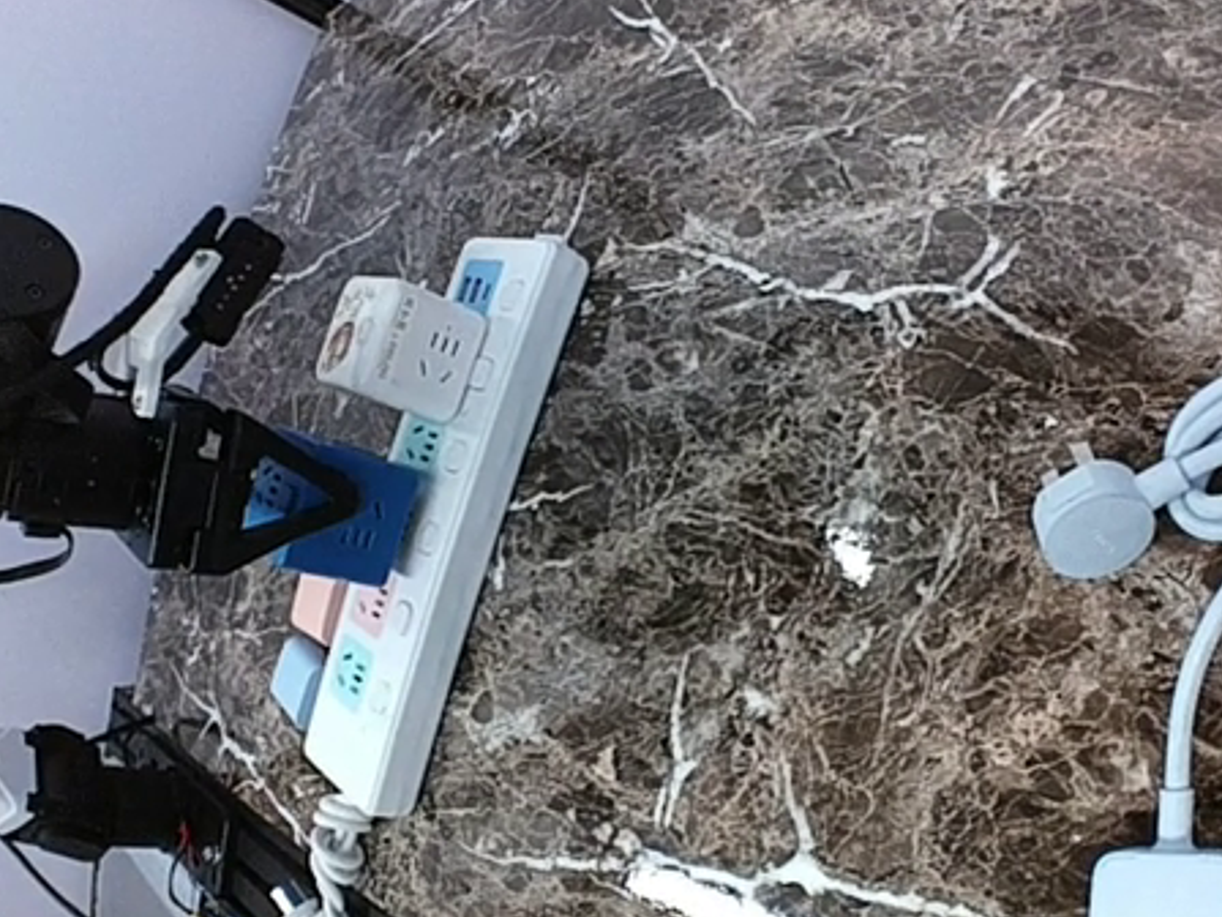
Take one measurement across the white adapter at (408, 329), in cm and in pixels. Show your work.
Real size: about 5.5 cm
Opposite edges: (384, 402), (422, 288)
Size in the image = sqrt((422 - 384)^2 + (402 - 288)^2) = 120 px
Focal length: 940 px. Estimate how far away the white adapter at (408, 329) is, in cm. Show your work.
Distance = focal length * real size / size in the image = 940 * 5.5 / 120 = 43.1 cm
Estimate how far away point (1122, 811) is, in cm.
26.0
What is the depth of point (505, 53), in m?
0.558
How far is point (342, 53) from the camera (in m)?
0.742
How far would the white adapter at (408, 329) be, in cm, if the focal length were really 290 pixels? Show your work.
Distance = focal length * real size / size in the image = 290 * 5.5 / 120 = 13.3 cm
